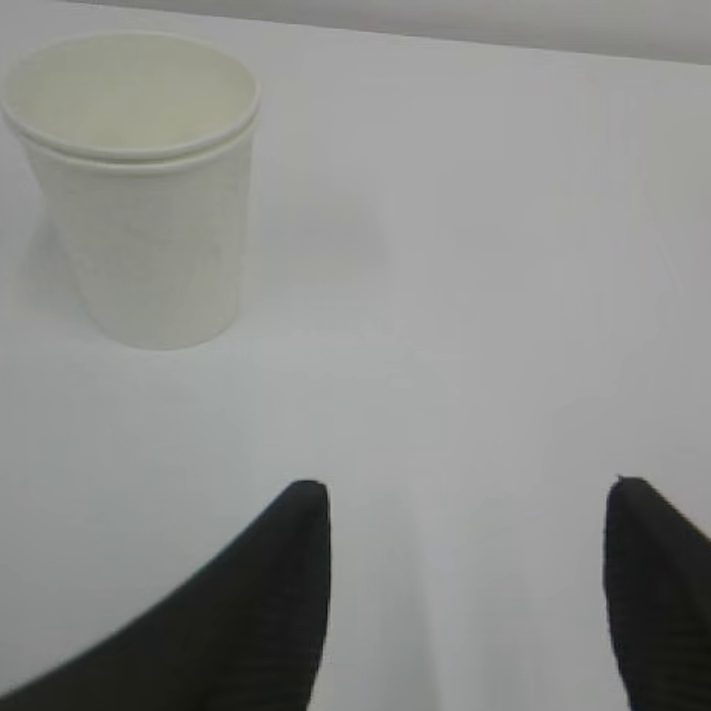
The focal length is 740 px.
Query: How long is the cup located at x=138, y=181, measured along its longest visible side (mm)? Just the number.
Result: 100
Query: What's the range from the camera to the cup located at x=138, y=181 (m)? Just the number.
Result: 0.204
